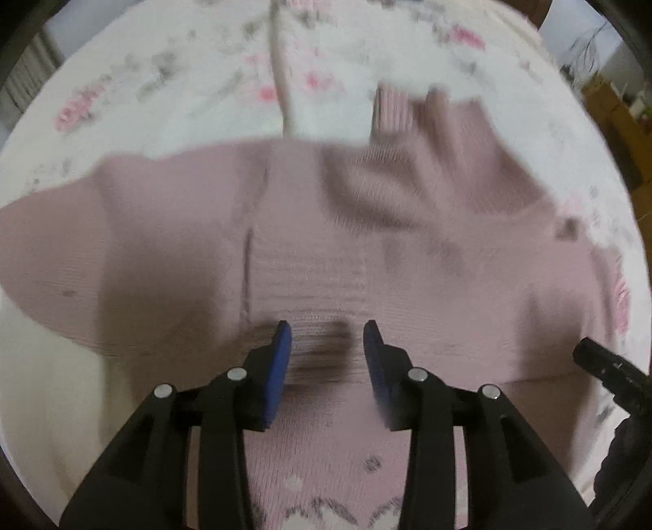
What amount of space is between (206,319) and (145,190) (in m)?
0.104

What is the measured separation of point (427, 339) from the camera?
0.461 feet

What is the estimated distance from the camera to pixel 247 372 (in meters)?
0.082

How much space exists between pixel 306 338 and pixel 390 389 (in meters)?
0.068

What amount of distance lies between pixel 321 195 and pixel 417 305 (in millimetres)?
91

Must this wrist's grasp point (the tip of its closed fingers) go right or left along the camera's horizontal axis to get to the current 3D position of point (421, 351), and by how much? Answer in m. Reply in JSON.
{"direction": "right", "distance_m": 0.057}

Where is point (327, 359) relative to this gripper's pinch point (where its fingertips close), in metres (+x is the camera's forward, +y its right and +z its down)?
(0.003, 0.000, 0.016)

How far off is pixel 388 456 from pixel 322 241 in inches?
5.53

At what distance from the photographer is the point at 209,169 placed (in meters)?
0.151

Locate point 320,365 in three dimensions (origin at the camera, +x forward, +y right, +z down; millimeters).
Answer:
(132, -4, 54)

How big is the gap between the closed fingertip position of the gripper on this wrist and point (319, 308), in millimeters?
17

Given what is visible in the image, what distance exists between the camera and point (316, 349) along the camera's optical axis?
13.4cm

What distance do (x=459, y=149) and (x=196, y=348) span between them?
0.255 meters

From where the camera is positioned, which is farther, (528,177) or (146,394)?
(528,177)

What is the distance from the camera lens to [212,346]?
0.127 m

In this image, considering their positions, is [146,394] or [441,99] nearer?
[146,394]

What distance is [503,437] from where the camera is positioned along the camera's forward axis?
47 mm

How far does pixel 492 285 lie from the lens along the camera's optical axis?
0.496ft

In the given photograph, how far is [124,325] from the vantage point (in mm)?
118

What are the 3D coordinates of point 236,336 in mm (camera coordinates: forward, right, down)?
(131, -52, 38)

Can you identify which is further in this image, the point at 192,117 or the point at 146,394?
the point at 192,117

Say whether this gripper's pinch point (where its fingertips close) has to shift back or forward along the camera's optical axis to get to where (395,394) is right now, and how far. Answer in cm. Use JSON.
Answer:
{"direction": "back", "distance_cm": 5.6}

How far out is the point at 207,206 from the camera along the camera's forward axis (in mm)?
145

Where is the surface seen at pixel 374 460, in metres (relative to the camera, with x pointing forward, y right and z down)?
(0.116, 0.028, 0.116)

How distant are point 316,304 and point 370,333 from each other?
0.040 m
